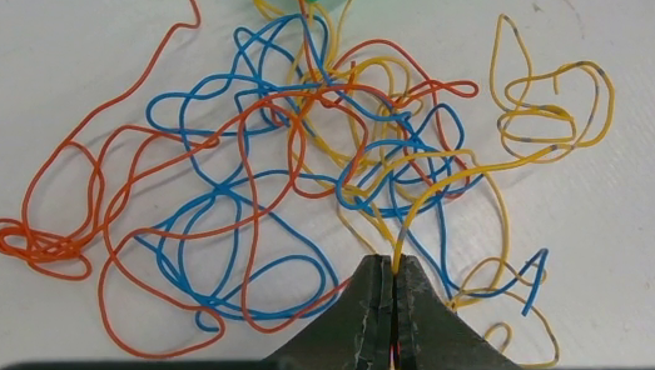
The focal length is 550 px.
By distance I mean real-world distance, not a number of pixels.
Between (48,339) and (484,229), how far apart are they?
0.203 meters

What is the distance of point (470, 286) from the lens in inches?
10.07

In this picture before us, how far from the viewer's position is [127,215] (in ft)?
0.862

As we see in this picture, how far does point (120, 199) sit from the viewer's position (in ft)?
0.868

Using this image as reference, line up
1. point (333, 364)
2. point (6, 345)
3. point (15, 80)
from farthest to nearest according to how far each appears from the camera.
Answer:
1. point (15, 80)
2. point (6, 345)
3. point (333, 364)

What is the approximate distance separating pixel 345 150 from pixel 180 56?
0.092 metres

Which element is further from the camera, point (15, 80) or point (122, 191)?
point (15, 80)

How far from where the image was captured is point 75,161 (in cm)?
26.9

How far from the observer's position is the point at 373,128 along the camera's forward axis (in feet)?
0.891

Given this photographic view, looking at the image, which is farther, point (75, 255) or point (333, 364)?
point (75, 255)

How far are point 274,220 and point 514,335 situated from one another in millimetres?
127

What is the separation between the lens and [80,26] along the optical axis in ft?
0.928

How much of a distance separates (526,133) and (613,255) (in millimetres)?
76

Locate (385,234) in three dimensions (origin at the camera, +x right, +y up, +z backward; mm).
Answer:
(28, -24, -260)

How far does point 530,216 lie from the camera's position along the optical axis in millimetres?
263

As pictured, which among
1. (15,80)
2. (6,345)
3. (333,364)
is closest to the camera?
(333,364)

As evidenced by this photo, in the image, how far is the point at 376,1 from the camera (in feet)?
0.941

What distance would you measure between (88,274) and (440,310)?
0.204m

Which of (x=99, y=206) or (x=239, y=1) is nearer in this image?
(x=99, y=206)

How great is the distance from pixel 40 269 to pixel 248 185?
9.6 centimetres

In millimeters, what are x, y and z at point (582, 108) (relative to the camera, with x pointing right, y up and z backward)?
(135, 41, -275)

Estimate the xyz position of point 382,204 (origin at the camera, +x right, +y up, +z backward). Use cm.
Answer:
(2.7, -1.0, -26.4)

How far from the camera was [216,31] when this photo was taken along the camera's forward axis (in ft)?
0.927
